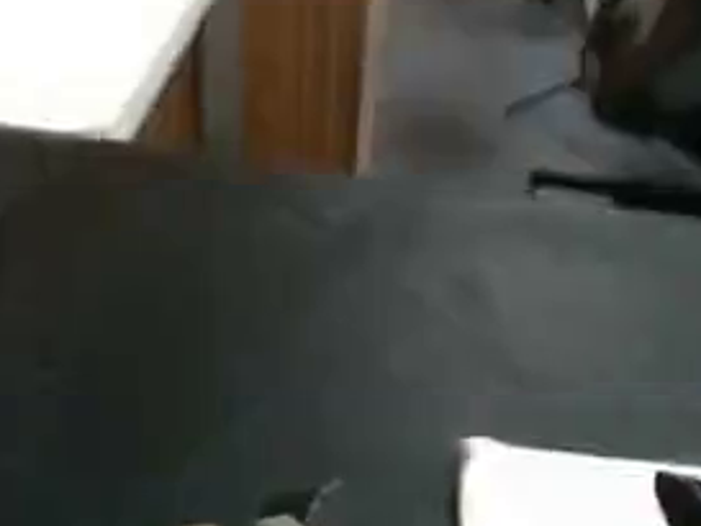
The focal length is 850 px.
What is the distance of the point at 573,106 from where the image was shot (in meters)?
2.655

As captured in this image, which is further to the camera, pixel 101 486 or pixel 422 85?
pixel 422 85

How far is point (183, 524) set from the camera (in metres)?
0.283

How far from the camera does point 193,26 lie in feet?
2.206

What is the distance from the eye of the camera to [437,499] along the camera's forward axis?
296 millimetres

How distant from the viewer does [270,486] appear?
29.7 centimetres

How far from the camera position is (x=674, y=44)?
1.446 m

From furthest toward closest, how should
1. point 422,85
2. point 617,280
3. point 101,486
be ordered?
point 422,85, point 617,280, point 101,486

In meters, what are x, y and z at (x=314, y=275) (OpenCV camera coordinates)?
(-0.015, 0.006, 0.389)

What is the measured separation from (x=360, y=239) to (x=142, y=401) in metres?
0.135

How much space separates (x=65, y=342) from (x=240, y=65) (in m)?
0.785

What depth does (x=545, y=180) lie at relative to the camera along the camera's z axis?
223.2 centimetres

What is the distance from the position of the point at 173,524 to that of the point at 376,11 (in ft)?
2.420

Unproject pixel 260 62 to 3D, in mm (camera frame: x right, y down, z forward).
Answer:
(-105, -243, 1061)

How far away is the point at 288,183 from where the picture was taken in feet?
1.462

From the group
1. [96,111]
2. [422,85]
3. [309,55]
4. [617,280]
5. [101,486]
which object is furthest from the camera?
[422,85]

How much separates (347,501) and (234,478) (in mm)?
40

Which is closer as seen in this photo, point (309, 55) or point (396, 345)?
point (396, 345)

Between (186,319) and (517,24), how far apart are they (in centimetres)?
304.9

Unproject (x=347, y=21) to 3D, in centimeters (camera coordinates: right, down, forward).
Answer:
(0.1, -26.0, 93.1)

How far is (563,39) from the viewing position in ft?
10.182

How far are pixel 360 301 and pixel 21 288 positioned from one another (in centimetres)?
14.0
